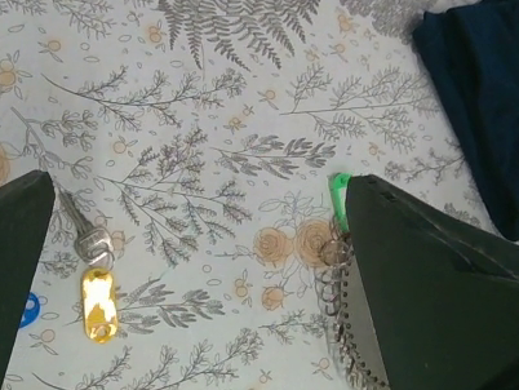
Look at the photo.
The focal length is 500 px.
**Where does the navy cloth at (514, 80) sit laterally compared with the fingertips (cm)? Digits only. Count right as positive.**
+29.7

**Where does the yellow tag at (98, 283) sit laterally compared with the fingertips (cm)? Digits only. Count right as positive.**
-7.1

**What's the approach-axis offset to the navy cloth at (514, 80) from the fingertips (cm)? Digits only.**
25.5

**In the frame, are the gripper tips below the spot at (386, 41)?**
yes

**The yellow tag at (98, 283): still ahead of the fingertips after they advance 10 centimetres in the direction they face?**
no

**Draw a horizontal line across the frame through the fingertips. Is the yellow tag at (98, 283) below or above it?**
below

